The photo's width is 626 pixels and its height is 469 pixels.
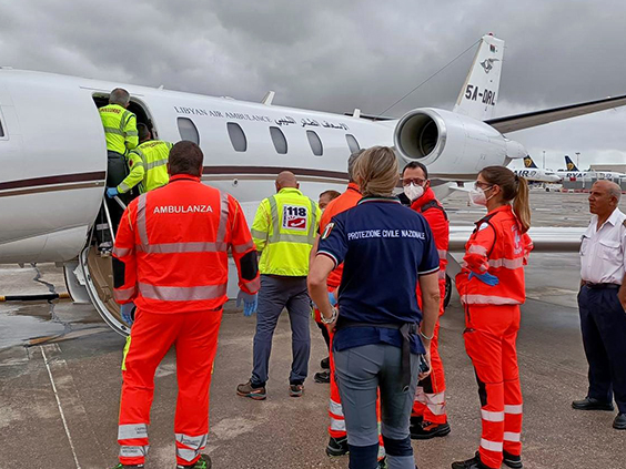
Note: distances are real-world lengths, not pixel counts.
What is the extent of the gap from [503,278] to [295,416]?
6.52 ft

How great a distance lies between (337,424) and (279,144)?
576 cm

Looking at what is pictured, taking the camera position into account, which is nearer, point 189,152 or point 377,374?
point 377,374

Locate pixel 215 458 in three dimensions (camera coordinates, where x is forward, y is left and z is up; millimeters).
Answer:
(3937, 643, -1476)

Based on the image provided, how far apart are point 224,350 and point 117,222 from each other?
6.53ft

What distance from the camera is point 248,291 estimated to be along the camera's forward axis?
13.4 feet

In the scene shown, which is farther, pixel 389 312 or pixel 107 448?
pixel 107 448

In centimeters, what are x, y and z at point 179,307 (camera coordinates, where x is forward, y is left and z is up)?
(360, 82, -45)

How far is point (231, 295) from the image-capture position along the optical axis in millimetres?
6810

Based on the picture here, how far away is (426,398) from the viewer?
4.43 meters

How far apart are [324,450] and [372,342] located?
5.35 ft

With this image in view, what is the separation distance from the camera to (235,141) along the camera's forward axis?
840 centimetres

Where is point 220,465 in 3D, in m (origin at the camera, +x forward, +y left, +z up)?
(3.84, 0.60, -1.48)

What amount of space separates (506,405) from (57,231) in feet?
15.0

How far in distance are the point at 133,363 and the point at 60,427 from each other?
47.9 inches

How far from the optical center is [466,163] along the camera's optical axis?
11.6 m

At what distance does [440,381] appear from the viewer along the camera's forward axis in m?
4.36

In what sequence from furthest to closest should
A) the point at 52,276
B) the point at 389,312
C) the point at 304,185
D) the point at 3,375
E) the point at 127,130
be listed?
the point at 52,276 → the point at 304,185 → the point at 127,130 → the point at 3,375 → the point at 389,312

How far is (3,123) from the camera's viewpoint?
5.58m

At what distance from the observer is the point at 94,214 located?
6240 mm

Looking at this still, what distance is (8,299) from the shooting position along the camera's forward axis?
9.07 metres

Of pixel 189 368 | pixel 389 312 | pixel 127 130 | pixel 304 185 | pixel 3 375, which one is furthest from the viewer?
pixel 304 185

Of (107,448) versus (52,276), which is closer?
(107,448)
